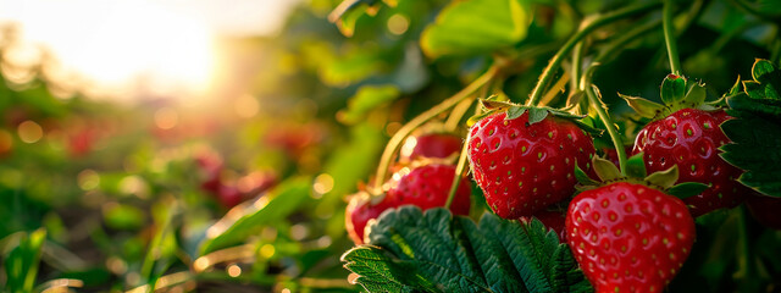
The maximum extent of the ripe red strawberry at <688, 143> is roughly 0.04 meters.
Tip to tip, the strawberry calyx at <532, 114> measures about 0.03 meters.
